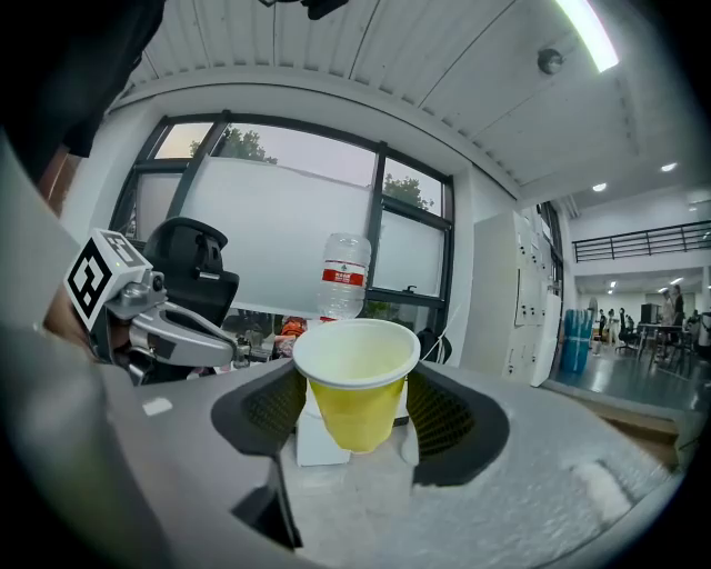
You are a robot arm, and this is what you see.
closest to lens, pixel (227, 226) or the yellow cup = yellow cup
